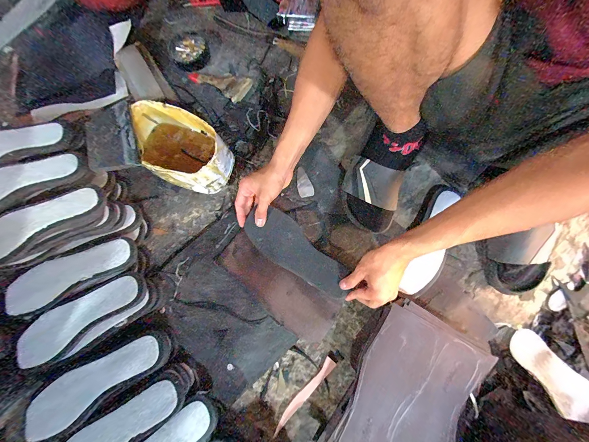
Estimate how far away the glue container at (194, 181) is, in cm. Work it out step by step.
Opposite edges: (130, 111), (234, 164)
True size ~ 24.3 cm
Size in the image = sqrt((234 - 130)**2 + (164 - 111)**2) = 117 px
Focal length ~ 250 px
Depth = focal length * true size / size in the image = 250 * 24.3 / 117 = 51.9 cm
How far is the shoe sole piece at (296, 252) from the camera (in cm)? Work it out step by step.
Opposite edges: (251, 212), (344, 297)
True size ~ 25.3 cm
Size in the image = sqrt((344 - 251)**2 + (297 - 212)**2) = 126 px
Depth = focal length * true size / size in the image = 250 * 25.3 / 126 = 50.2 cm
